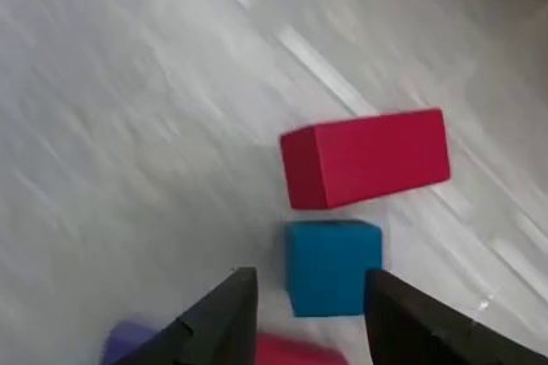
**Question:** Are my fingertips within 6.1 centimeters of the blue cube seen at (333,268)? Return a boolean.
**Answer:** true

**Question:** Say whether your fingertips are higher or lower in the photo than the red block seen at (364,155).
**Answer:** lower

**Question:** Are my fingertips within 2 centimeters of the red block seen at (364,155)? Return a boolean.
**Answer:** false

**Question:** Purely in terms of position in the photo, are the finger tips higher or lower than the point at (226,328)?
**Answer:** higher

